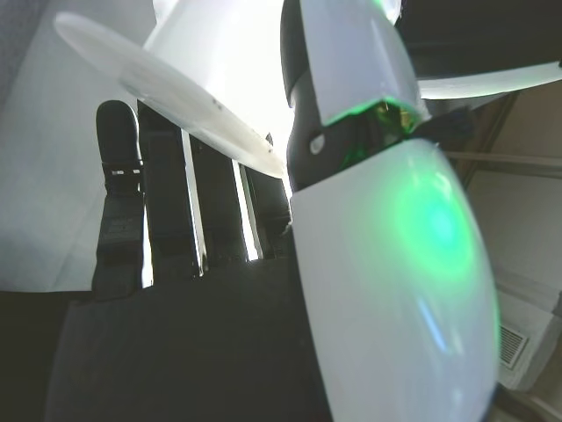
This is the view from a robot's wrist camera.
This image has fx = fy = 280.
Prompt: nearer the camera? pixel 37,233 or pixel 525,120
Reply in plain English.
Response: Pixel 37,233 is nearer the lens.

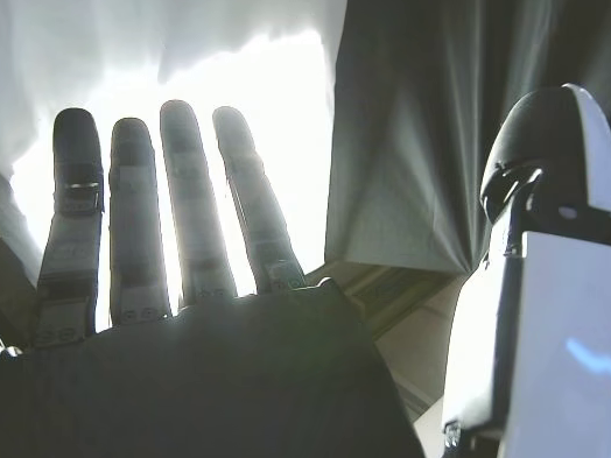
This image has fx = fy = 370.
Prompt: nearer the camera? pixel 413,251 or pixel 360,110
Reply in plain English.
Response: Pixel 360,110 is nearer the lens.

